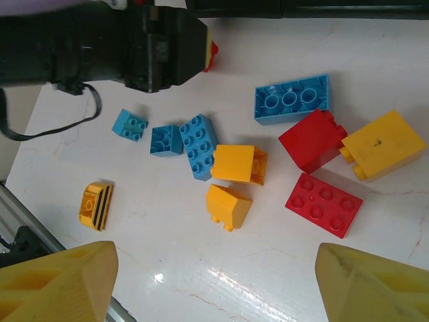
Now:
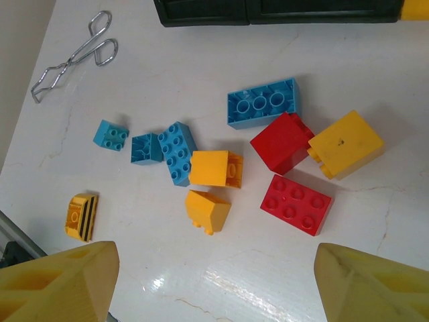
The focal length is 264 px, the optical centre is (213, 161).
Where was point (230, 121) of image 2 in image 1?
[257, 116]
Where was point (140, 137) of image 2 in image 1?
[160, 128]
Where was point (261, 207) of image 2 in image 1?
[286, 206]
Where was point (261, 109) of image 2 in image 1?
[290, 105]
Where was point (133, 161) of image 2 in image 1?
[152, 152]
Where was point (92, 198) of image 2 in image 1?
[108, 187]
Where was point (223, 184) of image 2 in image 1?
[247, 180]
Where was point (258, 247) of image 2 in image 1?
[279, 247]
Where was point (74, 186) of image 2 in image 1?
[89, 175]
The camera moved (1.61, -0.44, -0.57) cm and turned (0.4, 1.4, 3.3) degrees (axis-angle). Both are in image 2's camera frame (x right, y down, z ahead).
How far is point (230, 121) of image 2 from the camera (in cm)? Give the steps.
In image 1: (257, 116)
Lens distortion: small
Corrected for the turn = (257, 116) rotated by (-0.4, -1.4, -3.3) degrees = (248, 116)
Disparity in x = 248 − 230 = 18 px
Pixels from centre = 248 − 213 = 35 px
Depth = (focal length × move right − pixels from centre × move ahead) / disparity = (264 × 1.61 − 35 × (-0.57)) / 18 = (425.04 − (-19.95)) / 18 = 444.99 / 18 = 24.7 cm
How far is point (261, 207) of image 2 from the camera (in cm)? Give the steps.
In image 1: (286, 206)
Lens distortion: small
Corrected for the turn = (286, 206) rotated by (-0.4, -1.4, -3.3) degrees = (282, 204)
Disparity in x = 282 − 261 = 21 px
Pixels from centre = 282 − 213 = 69 px
Depth = (focal length × move right − pixels from centre × move ahead) / disparity = (264 × 1.61 − 69 × (-0.57)) / 21 = (425.04 − (-39.33)) / 21 = 464.37 / 21 = 22.1 cm
